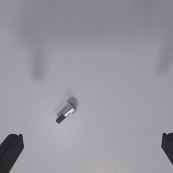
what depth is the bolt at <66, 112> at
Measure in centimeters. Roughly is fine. Approximately 17cm.
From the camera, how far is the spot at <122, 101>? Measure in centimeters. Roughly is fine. Approximately 18cm.
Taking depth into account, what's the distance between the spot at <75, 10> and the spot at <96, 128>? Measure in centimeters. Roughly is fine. Approximately 12cm.
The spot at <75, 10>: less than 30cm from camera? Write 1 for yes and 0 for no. 1
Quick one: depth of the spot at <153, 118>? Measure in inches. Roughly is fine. Approximately 7in.
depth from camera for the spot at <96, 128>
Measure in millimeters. Approximately 190mm.
